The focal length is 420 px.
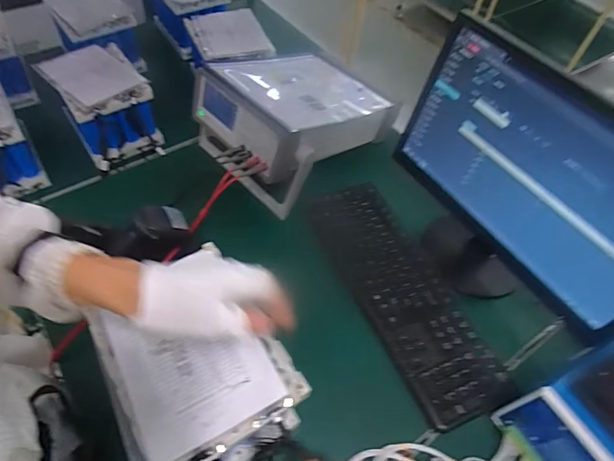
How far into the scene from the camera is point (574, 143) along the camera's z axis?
54.6cm

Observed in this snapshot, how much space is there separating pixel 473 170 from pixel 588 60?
1.982 metres

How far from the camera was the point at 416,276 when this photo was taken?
722mm

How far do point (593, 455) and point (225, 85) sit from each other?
722 mm

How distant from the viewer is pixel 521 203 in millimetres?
631

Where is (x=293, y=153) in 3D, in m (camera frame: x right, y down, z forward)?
(-0.023, -0.129, 0.710)

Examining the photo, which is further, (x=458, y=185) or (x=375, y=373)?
(x=458, y=185)

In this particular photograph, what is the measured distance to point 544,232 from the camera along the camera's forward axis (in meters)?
0.621

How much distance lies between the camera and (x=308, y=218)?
0.788 meters

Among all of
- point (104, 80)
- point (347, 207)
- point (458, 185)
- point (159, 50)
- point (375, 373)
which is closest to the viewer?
point (375, 373)

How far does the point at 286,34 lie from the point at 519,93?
3.659 feet

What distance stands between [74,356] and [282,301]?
40.8 cm

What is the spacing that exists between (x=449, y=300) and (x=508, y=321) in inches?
5.40

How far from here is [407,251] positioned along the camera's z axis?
754 mm

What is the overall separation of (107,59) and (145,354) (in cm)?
84.9

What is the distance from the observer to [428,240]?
2.699 feet

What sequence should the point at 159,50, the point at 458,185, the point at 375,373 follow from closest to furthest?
the point at 375,373
the point at 458,185
the point at 159,50

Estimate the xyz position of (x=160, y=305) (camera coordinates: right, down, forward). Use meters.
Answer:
(-0.119, 0.061, 0.340)

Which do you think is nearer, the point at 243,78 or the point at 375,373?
the point at 375,373

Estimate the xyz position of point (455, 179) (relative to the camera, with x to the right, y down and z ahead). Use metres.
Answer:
(0.245, -0.085, 0.715)

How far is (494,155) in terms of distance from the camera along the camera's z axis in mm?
646

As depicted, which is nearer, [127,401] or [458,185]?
[127,401]

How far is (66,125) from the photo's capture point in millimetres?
1186
